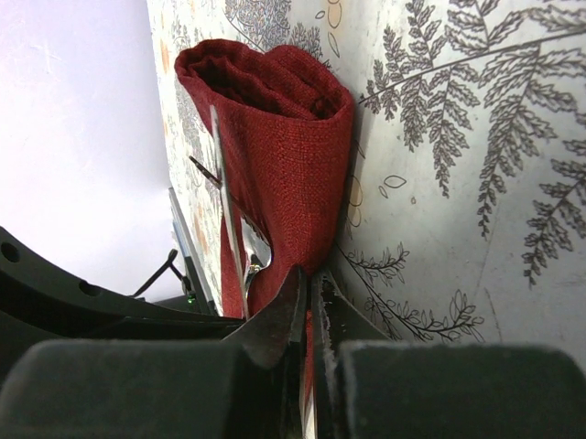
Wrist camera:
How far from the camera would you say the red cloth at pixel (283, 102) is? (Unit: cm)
12.6
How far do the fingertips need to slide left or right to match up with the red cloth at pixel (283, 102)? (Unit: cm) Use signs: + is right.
-0.8
